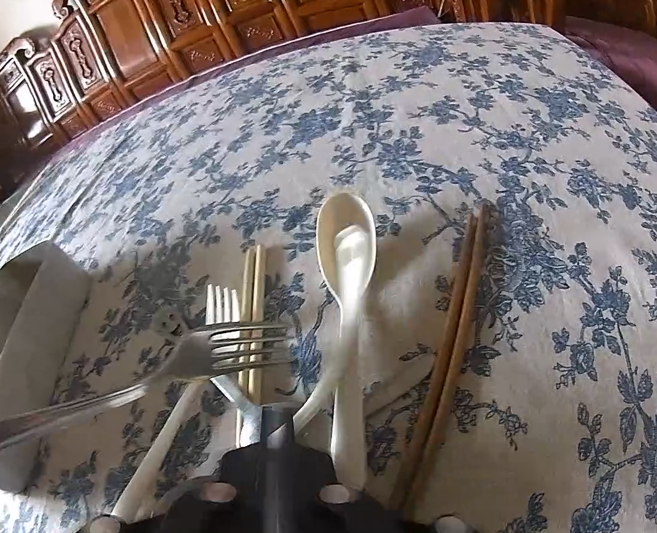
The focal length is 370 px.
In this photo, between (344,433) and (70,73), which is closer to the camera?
(344,433)

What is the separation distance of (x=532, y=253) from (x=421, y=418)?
4.21 inches

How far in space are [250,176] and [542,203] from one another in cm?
21.9

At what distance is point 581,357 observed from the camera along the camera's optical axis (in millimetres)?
135

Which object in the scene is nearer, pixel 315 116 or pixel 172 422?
pixel 172 422

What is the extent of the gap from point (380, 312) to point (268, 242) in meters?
0.093

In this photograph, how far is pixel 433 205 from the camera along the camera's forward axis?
21.7cm

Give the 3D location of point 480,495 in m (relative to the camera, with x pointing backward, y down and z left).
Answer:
(-0.113, 0.083, -0.062)

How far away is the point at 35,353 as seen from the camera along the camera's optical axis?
200mm

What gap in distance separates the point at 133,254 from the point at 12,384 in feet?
0.482

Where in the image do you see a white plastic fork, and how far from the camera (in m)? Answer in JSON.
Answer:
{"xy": [222, 302], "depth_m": 0.206}

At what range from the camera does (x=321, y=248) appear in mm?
200

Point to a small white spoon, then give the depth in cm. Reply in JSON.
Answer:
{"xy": [347, 236], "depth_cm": 19.9}

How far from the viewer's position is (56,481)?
0.517ft

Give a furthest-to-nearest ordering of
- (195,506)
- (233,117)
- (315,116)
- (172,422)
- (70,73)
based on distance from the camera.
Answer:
1. (70,73)
2. (233,117)
3. (315,116)
4. (172,422)
5. (195,506)

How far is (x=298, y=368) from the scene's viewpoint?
171mm

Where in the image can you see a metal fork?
[183,353]

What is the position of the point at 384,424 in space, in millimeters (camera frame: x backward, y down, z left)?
(-143, 65, -25)

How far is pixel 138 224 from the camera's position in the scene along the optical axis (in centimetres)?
31.0

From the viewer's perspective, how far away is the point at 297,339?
0.182 meters
